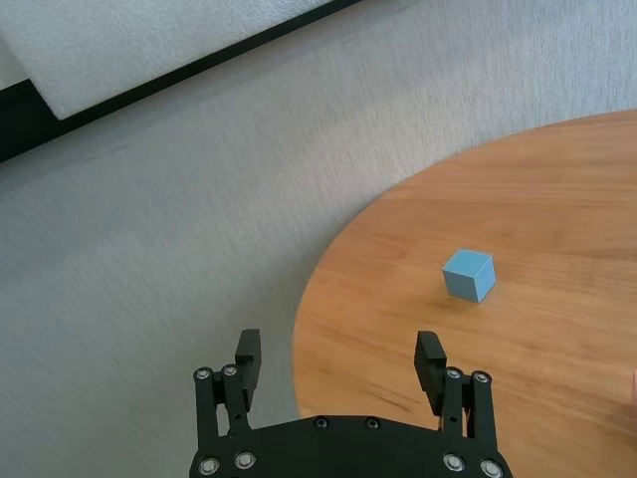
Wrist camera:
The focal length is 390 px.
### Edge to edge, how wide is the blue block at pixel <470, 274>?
4.8 cm

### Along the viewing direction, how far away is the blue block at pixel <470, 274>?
32.2 cm

